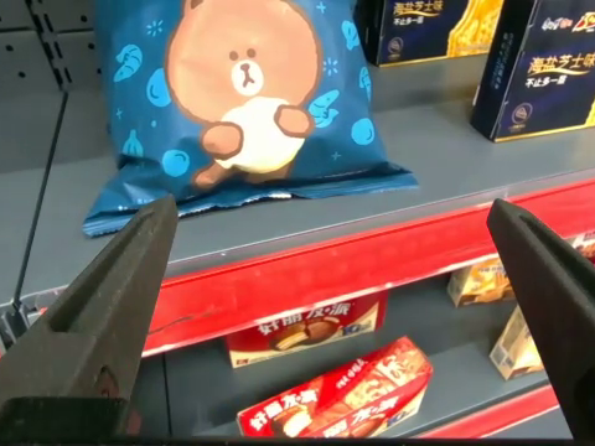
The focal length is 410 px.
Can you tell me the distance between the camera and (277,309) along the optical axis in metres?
0.24

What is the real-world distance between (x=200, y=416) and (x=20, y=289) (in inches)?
17.63

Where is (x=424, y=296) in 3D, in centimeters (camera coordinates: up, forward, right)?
(-13.6, 74.0, 23.5)

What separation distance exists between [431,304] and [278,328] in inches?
11.66

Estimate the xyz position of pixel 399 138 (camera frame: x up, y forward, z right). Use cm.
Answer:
(7.1, 33.8, 8.6)

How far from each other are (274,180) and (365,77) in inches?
3.47

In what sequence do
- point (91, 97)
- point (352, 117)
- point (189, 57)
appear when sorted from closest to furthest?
point (189, 57)
point (352, 117)
point (91, 97)

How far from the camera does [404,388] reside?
0.50m

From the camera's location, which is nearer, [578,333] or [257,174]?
[578,333]

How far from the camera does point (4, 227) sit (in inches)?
9.96

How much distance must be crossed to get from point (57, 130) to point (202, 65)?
20.4 centimetres

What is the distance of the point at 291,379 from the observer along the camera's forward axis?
626 mm

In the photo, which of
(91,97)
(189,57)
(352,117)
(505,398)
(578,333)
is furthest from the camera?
(505,398)

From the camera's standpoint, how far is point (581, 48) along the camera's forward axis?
0.29m

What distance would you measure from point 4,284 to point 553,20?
0.38m

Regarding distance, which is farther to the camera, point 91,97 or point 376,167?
point 91,97

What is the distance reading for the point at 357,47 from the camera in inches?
9.97

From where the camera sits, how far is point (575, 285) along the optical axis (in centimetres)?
8.5

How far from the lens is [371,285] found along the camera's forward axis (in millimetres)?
259

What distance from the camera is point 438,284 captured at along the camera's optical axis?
0.76 m

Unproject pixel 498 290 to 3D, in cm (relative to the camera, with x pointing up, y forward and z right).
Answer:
(-12.5, 73.5, 37.2)

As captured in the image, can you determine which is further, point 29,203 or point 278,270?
point 29,203

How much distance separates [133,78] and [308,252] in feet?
0.46
